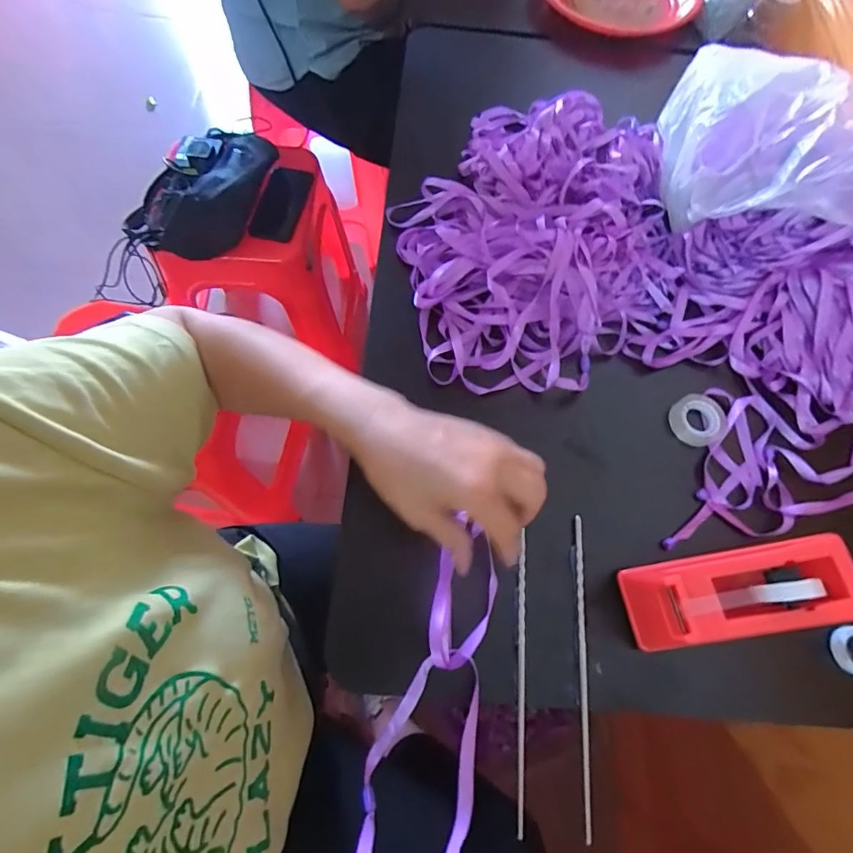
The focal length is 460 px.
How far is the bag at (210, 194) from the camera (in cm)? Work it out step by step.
Edges: (233, 132), (178, 256)
Real span: about 24.5 cm
Span in the image = sqrt((233 - 178)^2 + (256 - 132)^2) = 136 px
Distance from the camera = focal length * real span / span in the image = 460 * 24.5 / 136 = 82.9 cm
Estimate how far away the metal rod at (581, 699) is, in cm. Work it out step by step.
Edges: (577, 514), (589, 847)
Real span: about 26.2 cm
Span in the image = sqrt((589 - 577)^2 + (847 - 514)^2) = 333 px
Distance from the camera = focal length * real span / span in the image = 460 * 26.2 / 333 = 36.2 cm
